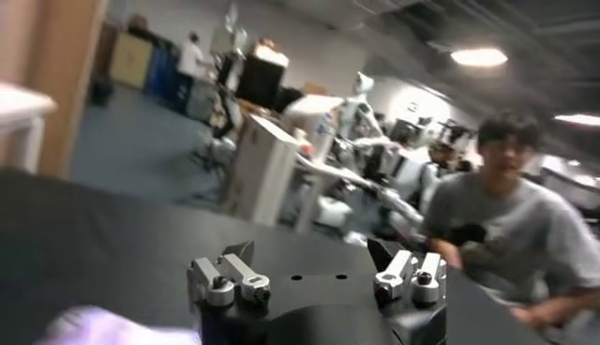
Operator: pixel (381, 191) further than 9.4 feet from cam
Write 1 for yes and 0 for no.
Robot: 0
Operator: Please verify whether the lens is less than 9 feet from pixel (337, 39). Write 1 for yes and 0 for no.
Robot: 0
Operator: In the actual world, pixel (94, 217) is how far from pixel (368, 185)?
Robot: 4.7 feet
Operator: From the camera's point of view, is pixel (94, 217) or pixel (368, 185) farther away?
Robot: Pixel (368, 185)
Operator: Depth of pixel (536, 90) from the viewer?
Robot: 19.4 feet
Operator: How far are pixel (536, 90) and pixel (381, 191) from each other?
Robot: 19.9 feet
Operator: Can you tell how much farther the camera is from pixel (561, 101) than from pixel (278, 252)?
Robot: 17.3 feet
